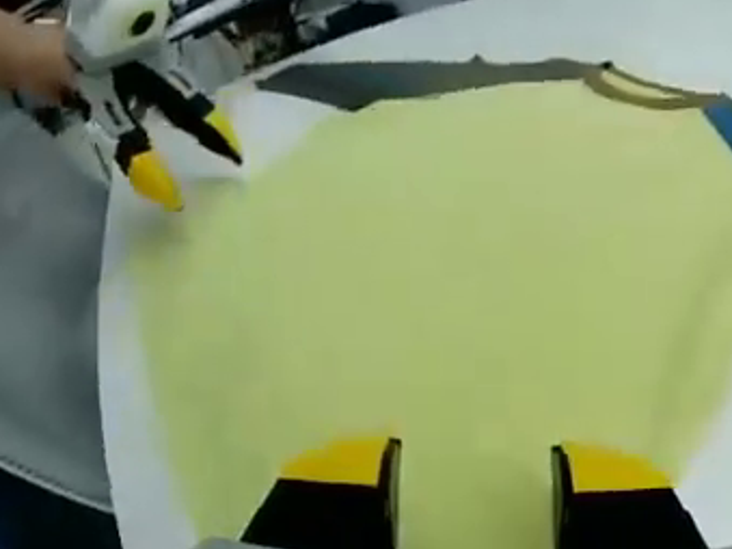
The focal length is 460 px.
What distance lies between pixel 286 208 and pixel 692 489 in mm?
284

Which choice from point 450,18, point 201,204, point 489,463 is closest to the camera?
point 489,463

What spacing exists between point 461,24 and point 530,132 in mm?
439

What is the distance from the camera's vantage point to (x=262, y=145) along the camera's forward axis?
0.422 m

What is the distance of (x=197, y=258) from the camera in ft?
0.983

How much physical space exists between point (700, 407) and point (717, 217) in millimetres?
119

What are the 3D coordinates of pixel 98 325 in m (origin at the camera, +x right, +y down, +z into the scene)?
(-0.190, 0.038, 0.281)

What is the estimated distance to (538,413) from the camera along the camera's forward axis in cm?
15.0

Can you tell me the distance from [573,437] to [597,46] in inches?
18.19

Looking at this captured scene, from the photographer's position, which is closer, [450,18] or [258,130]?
[258,130]

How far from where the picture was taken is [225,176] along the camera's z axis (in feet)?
1.288

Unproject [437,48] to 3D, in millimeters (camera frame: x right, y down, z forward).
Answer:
(83, -292, 538)

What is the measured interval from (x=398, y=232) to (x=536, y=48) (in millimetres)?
353

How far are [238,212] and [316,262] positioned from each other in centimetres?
10.7

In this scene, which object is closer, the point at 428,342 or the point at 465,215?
the point at 428,342

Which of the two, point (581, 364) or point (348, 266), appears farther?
point (348, 266)

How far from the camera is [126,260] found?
1.093 ft

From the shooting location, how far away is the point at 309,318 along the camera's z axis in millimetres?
223

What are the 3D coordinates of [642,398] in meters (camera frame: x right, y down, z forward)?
(0.096, 0.047, 0.139)

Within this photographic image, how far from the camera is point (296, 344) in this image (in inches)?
8.37

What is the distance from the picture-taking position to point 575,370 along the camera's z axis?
158 millimetres

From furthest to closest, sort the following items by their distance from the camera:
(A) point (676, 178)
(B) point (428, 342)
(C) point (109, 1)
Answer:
(C) point (109, 1)
(A) point (676, 178)
(B) point (428, 342)

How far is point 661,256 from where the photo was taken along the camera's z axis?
18.3 centimetres
